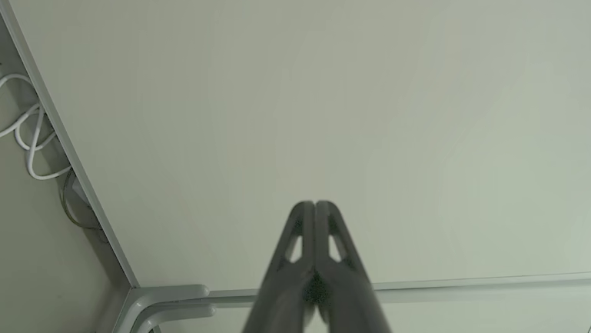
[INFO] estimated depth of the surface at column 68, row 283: 78.2 cm.
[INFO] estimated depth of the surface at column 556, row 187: 71.2 cm.
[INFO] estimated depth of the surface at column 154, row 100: 65.4 cm.
